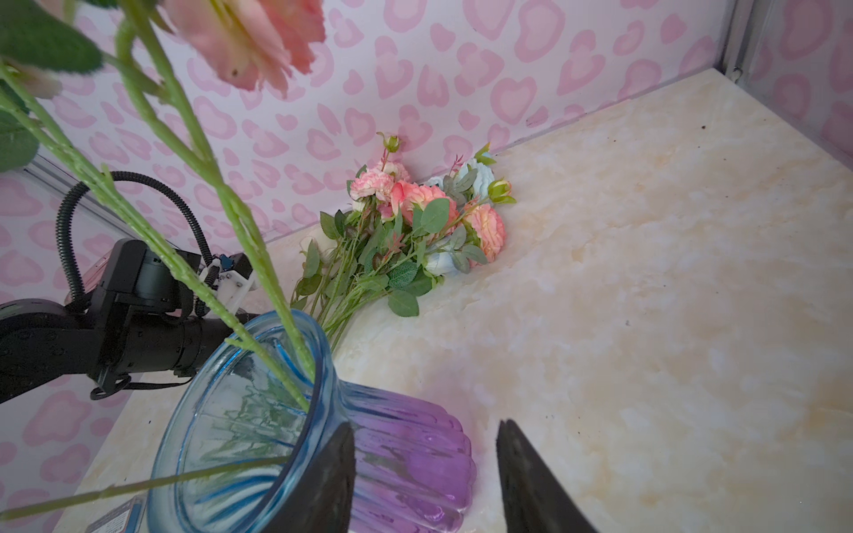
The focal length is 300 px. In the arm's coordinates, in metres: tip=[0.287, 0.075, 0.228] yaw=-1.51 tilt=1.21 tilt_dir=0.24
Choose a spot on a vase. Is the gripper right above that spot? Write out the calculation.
Vase: at (238, 419)
Spot straight below the gripper: (539, 499)
Error right in the image ≈ -0.125 m
Error up in the image ≈ 0.027 m
Image right, in the arm's axes = (cos(yaw), sin(yaw)) = (cos(-1.51), sin(-1.51)) = (0.061, -0.998)
Image up, in the arm's axes = (-sin(yaw), cos(yaw)) = (0.998, 0.061)
Move = error right × image right + error up × image up = -0.125 × (0.061, -0.998) + 0.027 × (0.998, 0.061) = (0.019, 0.126) m
Target = tip + move = (0.287, 0.075) + (0.019, 0.126) = (0.306, 0.201) m
Length of the move = √(0.019² + 0.126²) = 0.127 m
Lined up (within 0.02 m)? 0.127 ≥ 0.02, so no
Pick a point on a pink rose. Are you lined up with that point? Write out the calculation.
Pink rose: at (484, 219)
Spot straight below the gripper: (539, 499)
Error right in the image ≈ 0.011 m, ignoring height (the point only appears left of the landing spot because of the viewpoint)
Error up in the image ≈ 0.253 m
Image right, in the arm's axes = (cos(yaw), sin(yaw)) = (cos(-1.51), sin(-1.51)) = (0.061, -0.998)
Image up, in the arm's axes = (-sin(yaw), cos(yaw)) = (0.998, 0.061)
Move = error right × image right + error up × image up = 0.011 × (0.061, -0.998) + 0.253 × (0.998, 0.061) = (0.253, 0.004) m
Target = tip + move = (0.287, 0.075) + (0.253, 0.004) = (0.540, 0.079) m
Length of the move = √(0.253² + 0.004²) = 0.253 m
Lined up (within 0.02 m)? 0.253 ≥ 0.02, so no
